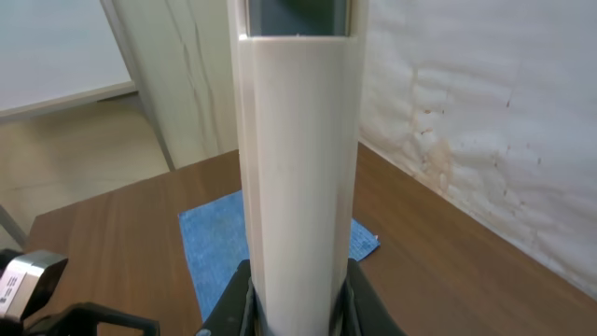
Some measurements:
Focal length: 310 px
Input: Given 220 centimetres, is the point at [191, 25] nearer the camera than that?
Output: yes
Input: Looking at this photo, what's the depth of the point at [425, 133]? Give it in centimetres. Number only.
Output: 61.3
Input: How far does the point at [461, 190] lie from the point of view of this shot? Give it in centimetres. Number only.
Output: 57.8
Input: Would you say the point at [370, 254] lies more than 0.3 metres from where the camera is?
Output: yes
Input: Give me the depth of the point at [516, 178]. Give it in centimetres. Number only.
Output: 47.3
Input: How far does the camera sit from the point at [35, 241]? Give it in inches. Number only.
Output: 25.7
